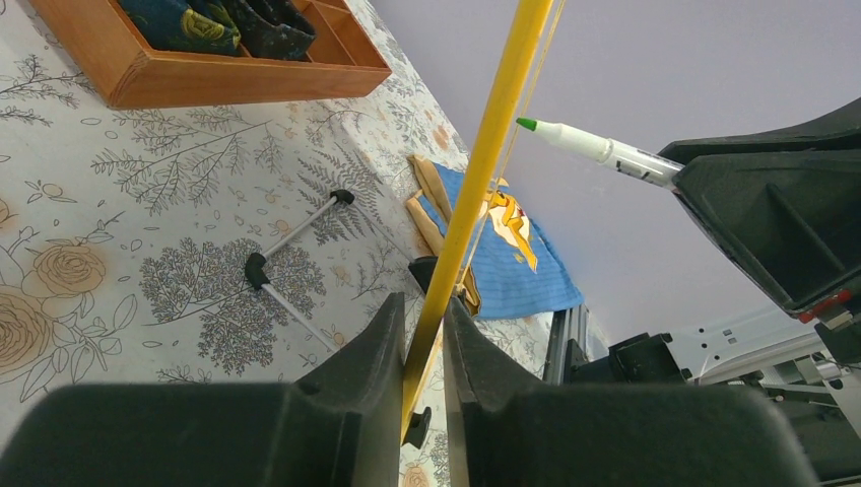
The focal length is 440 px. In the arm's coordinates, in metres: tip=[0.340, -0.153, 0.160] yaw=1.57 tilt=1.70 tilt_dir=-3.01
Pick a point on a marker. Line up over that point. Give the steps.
Marker: at (617, 156)
Where the gripper would land: (205, 444)
Gap right in the image ~ 0.020 m
Gap up in the image ~ 0.037 m
Image right, in the arm's axes = (cos(yaw), sin(yaw)) = (cos(1.57), sin(1.57)) = (0.001, 1.000)
Image up, in the arm's axes = (-sin(yaw), cos(yaw)) = (-1.000, 0.001)
Move = gap right * image right + gap up * image up = 0.020 * (0.001, 1.000) + 0.037 * (-1.000, 0.001) = (-0.037, 0.020) m
New position = tip + move = (0.340, -0.153) + (-0.037, 0.020) = (0.303, -0.133) m
Length of the move = sqrt((-0.037)**2 + 0.020**2) = 0.042 m
Lined up before the move (within 0.02 m)? 0.042 >= 0.02, so no
